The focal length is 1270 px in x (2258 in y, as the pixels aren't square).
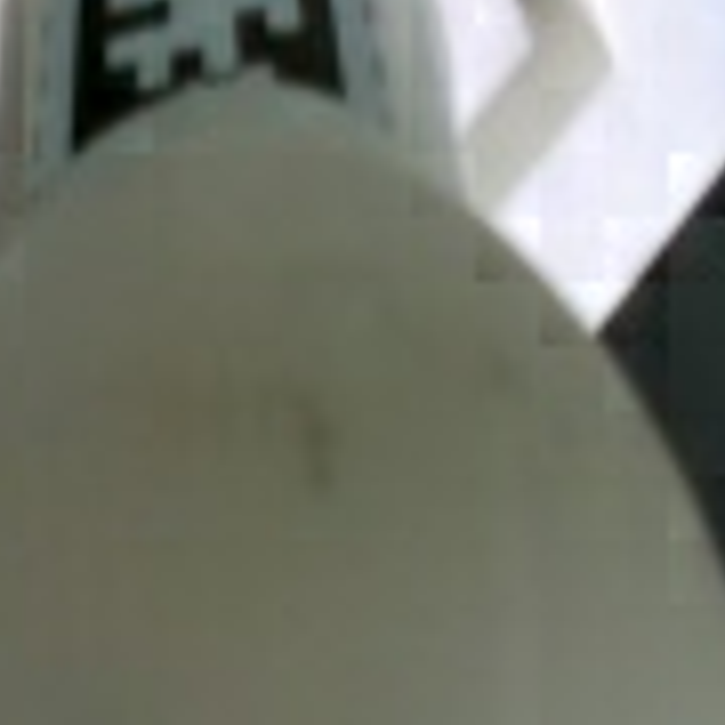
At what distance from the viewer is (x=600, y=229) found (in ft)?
0.650

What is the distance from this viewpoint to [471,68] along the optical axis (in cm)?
19.2

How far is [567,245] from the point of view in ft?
0.647

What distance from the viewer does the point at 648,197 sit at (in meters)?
0.199

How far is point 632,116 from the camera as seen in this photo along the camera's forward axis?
195 mm
